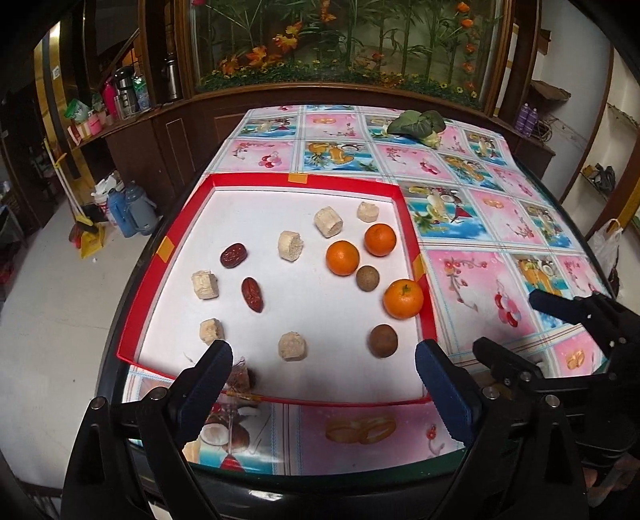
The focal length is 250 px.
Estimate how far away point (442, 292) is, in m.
0.235
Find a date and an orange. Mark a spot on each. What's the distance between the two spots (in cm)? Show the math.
Date: pixel (252, 295), depth ≈ 20.1 cm
Orange: pixel (403, 299), depth ≈ 19.2 cm
Offset in the image plane ≈ 12.5 cm
Depth offset = 20.1 − 19.2 = 0.9 cm
Total distance = √(offset in the image plane² + depth offset²) = √(12.5² + 0.9²) = 12.5 cm
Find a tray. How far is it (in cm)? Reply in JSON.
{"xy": [247, 208], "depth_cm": 29.1}
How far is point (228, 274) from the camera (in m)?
0.229
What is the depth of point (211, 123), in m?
1.106
